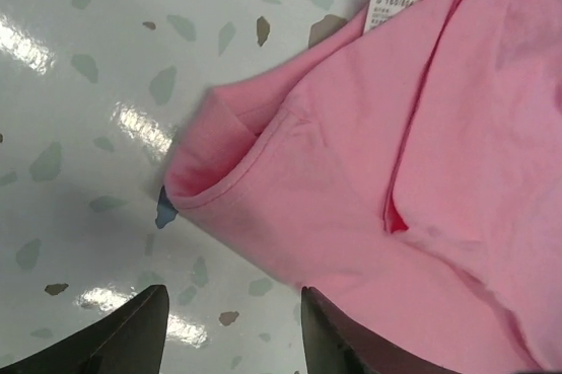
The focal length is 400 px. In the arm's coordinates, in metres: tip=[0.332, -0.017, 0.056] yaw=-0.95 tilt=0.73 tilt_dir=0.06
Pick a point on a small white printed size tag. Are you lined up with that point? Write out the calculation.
Small white printed size tag: pixel (389, 0)
Going straight down, the gripper lands at: (191, 257)
Error right in the picture ≈ 0.100 m
Error up in the picture ≈ 0.124 m
Picture right, in the arm's axes = (cos(yaw), sin(yaw)) = (cos(-0.95), sin(-0.95)) = (0.582, -0.813)
Picture up, in the arm's axes = (-sin(yaw), cos(yaw)) = (0.813, 0.582)
Move = error right × picture right + error up × picture up = 0.100 × (0.582, -0.813) + 0.124 × (0.813, 0.582) = (0.159, -0.009) m
Goal = tip + move = (0.332, -0.017) + (0.159, -0.009) = (0.491, -0.026) m
Length of the move = √(0.159² + (-0.009)²) = 0.159 m
Lined up (within 0.02 m)? 0.159 ≥ 0.02, so no
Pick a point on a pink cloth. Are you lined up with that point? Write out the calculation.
Pink cloth: pixel (389, 170)
Going straight down, the gripper lands at: (191, 257)
Error right in the picture ≈ 0.124 m
Error up in the picture ≈ 0.037 m
Picture right, in the arm's axes = (cos(yaw), sin(yaw)) = (cos(-0.95), sin(-0.95)) = (0.582, -0.813)
Picture up, in the arm's axes = (-sin(yaw), cos(yaw)) = (0.813, 0.582)
Move = error right × picture right + error up × picture up = 0.124 × (0.582, -0.813) + 0.037 × (0.813, 0.582) = (0.102, -0.079) m
Goal = tip + move = (0.332, -0.017) + (0.102, -0.079) = (0.434, -0.096) m
Length of the move = √(0.102² + (-0.079)²) = 0.129 m
Lined up (within 0.02 m)? 0.129 ≥ 0.02, so no
